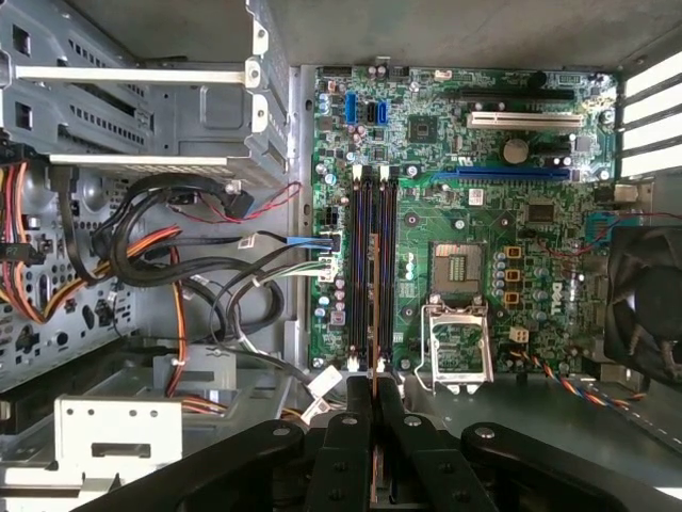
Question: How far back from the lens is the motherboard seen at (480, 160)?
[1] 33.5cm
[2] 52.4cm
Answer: 1

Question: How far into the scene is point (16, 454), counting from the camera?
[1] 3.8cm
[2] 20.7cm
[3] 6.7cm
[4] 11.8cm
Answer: 2

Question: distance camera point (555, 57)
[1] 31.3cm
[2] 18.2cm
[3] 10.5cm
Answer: 1

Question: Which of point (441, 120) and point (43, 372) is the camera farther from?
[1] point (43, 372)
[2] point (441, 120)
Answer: 2

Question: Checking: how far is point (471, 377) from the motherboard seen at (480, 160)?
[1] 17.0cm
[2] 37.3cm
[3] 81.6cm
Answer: 1

